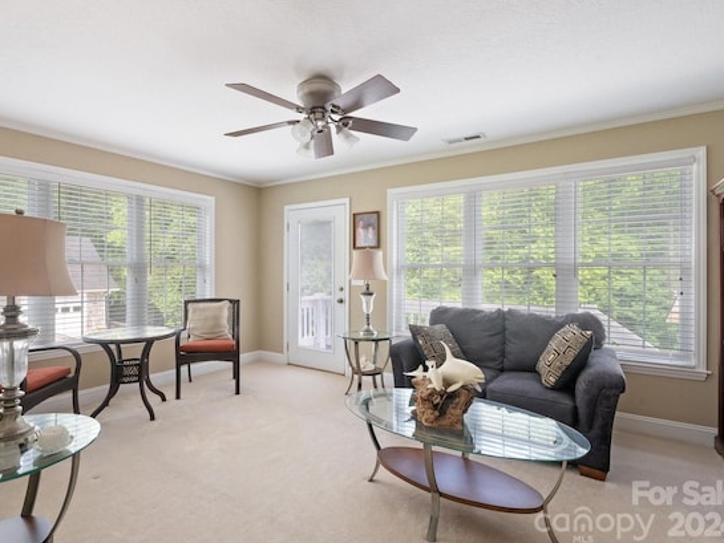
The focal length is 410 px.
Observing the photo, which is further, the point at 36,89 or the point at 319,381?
the point at 319,381

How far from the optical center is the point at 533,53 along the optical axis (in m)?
2.41

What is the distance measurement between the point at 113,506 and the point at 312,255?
3.56 m

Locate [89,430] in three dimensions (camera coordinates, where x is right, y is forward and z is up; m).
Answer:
(-1.15, 1.66, -0.67)

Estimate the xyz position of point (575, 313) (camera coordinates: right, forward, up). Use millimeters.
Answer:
(1736, 3416, -348)

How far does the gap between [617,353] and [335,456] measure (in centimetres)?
244

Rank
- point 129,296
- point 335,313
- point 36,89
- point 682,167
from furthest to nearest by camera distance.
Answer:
point 335,313 → point 129,296 → point 682,167 → point 36,89

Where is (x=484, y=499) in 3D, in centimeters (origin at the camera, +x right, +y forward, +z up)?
(56, 192, -106)

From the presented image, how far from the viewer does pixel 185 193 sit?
476 centimetres

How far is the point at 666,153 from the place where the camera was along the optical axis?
328 centimetres

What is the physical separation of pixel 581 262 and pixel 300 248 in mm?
3253

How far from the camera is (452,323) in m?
3.78

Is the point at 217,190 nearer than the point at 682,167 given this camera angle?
No

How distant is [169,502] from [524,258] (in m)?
3.37

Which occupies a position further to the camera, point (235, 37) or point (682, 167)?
point (682, 167)

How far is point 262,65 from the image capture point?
2460 millimetres

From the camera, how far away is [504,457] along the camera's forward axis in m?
1.76

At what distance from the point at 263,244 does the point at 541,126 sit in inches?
147

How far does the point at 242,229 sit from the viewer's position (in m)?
5.54

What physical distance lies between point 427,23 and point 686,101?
2252 millimetres

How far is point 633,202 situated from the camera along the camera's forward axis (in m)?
3.42

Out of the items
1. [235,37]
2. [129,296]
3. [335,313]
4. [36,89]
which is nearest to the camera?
[235,37]

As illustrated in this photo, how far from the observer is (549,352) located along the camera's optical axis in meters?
3.02
